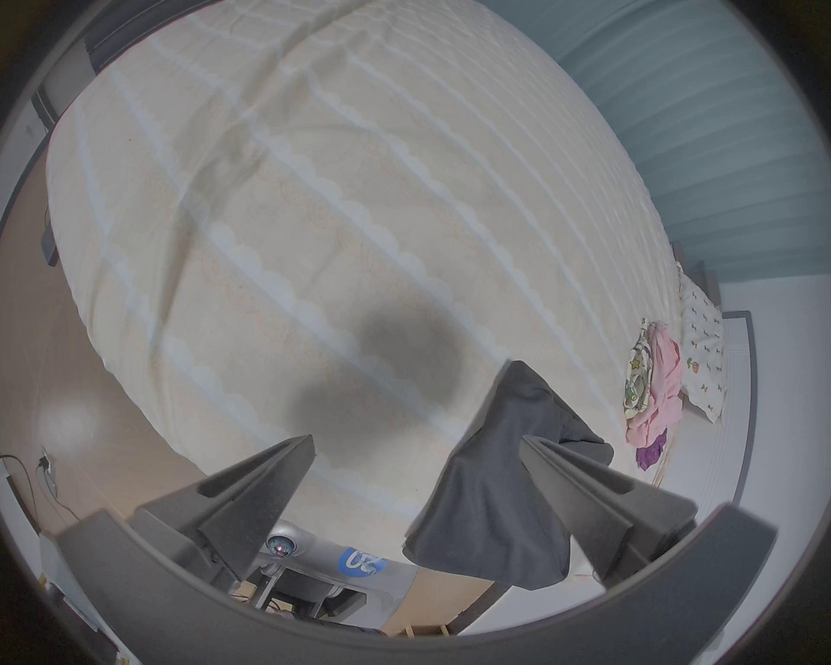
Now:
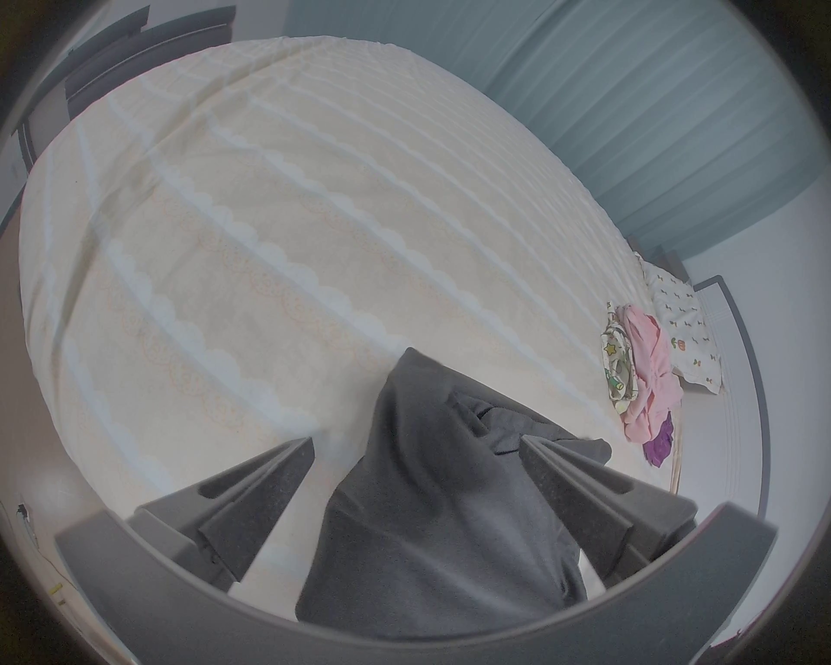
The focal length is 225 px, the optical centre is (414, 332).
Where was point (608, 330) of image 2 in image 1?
[637, 346]
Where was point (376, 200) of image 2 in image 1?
[492, 213]
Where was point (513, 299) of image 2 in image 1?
[577, 317]
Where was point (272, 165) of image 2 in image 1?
[397, 156]
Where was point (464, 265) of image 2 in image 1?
[550, 285]
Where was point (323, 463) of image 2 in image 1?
[445, 439]
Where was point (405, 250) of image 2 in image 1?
[512, 269]
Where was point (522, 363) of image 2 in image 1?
[572, 371]
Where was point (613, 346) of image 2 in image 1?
[637, 361]
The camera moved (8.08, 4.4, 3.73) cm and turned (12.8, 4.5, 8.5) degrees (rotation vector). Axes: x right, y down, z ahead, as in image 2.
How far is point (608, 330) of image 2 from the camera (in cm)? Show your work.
Match in image 1: (637, 346)
Lens distortion: too large to triangulate
Depth: about 32.3 cm
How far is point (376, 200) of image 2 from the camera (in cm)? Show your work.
Match in image 1: (492, 213)
Lens distortion: too large to triangulate
Depth: about 19.0 cm
